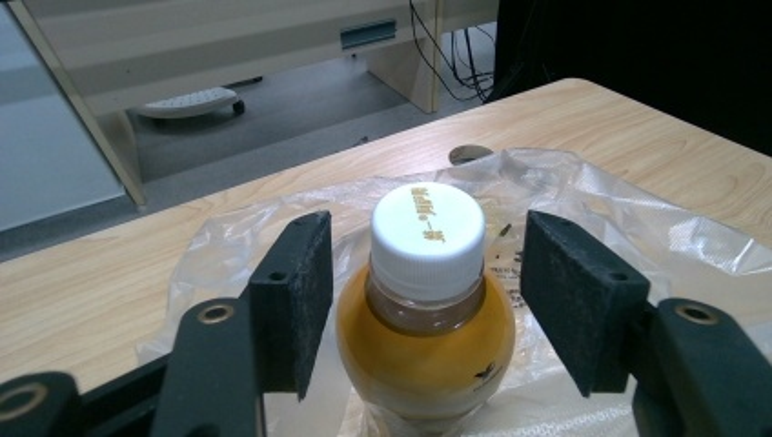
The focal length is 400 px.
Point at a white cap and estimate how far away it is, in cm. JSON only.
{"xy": [426, 213], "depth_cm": 10.2}
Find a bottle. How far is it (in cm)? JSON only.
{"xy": [425, 323], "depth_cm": 10.7}
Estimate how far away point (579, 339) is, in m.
0.08
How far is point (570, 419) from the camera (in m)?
0.12
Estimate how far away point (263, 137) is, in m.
1.61
